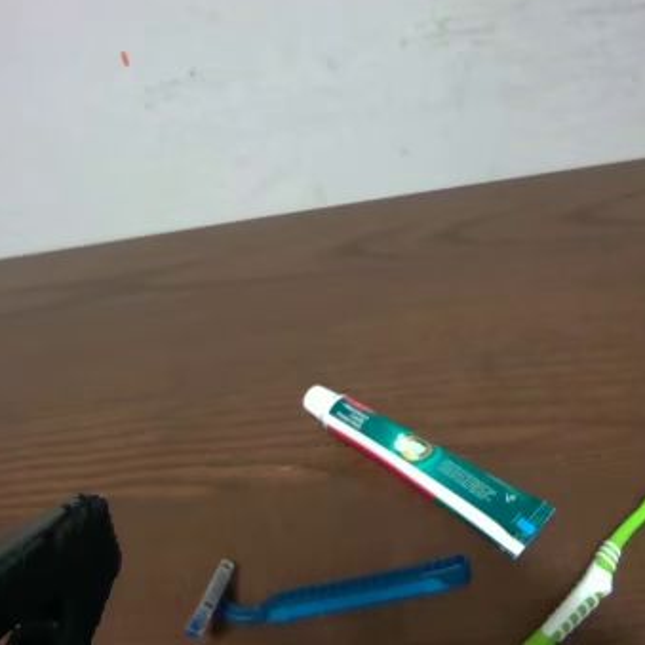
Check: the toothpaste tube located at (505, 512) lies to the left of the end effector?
No

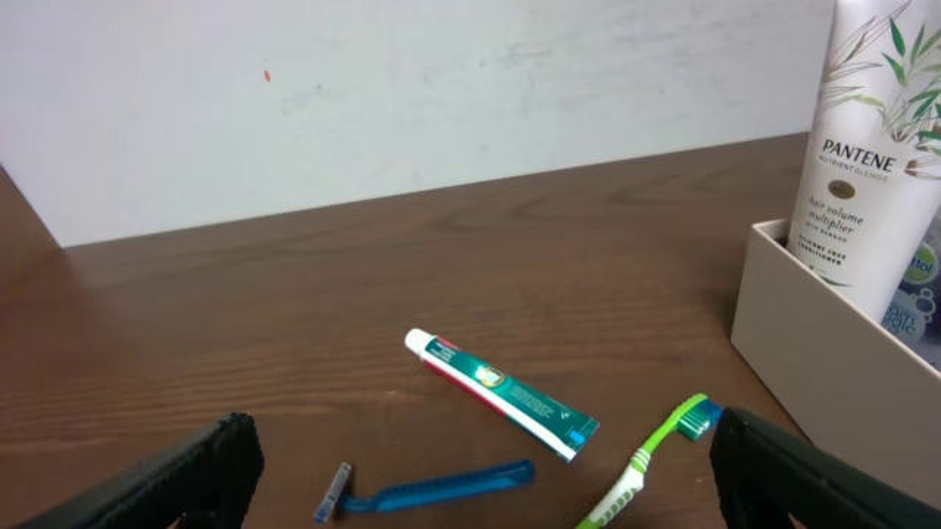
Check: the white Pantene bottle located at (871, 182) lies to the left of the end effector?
No

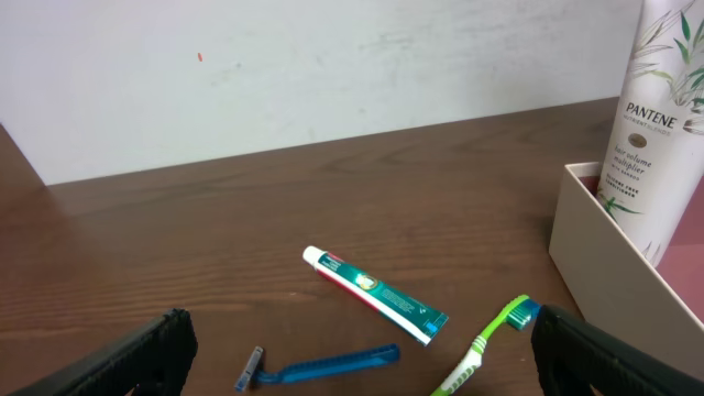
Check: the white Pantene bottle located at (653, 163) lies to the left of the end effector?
No

